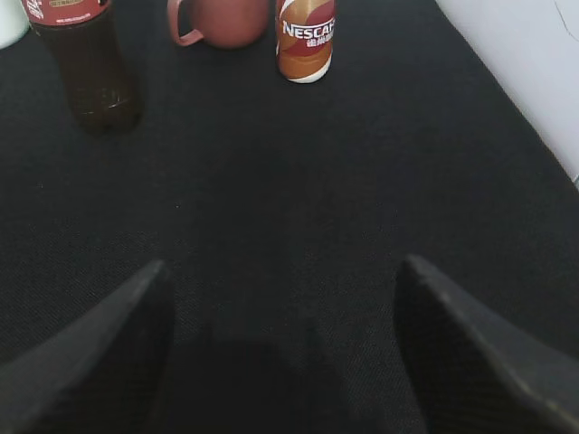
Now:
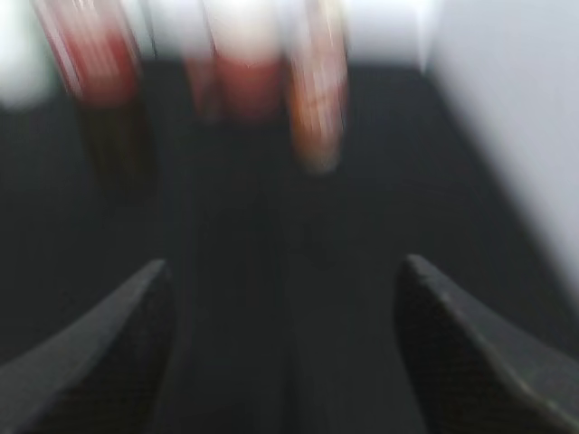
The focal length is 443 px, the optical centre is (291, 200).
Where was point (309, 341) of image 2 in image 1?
[304, 221]
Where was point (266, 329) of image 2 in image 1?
[260, 214]
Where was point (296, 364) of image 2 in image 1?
[292, 243]
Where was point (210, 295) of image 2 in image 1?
[200, 188]
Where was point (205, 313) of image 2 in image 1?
[197, 205]
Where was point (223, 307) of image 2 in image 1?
[215, 198]
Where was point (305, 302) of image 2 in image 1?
[297, 186]
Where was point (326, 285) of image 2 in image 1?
[317, 168]
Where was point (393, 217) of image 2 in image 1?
[383, 95]
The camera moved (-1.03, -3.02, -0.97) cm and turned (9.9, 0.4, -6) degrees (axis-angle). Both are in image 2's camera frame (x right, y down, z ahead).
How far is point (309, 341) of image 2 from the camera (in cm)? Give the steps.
In image 1: (304, 221)
Lens distortion: small
Corrected for the turn = (304, 221) rotated by (-9.9, -0.4, 6) degrees = (295, 300)
Disparity in y = 300 − 341 = -41 px
Pixels from centre = 300 − 200 = 100 px
Depth = (focal length × move down − pixels from centre × move ahead) / disparity = (443 × (-3.02) − 100 × (-0.97)) / (-41) = (-1337.86 − (-97)) / (-41) = -1240.86 / (-41) = 30.3 cm
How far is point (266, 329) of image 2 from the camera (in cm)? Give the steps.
In image 1: (260, 214)
Lens distortion: small
Corrected for the turn = (260, 214) rotated by (-9.9, -0.4, 6) degrees = (251, 288)
Disparity in y = 288 − 329 = -41 px
Pixels from centre = 288 − 200 = 88 px
Depth = (focal length × move down − pixels from centre × move ahead) / disparity = (443 × (-3.02) − 88 × (-0.97)) / (-41) = (-1337.86 − (-85.36)) / (-41) = -1252.5 / (-41) = 30.5 cm
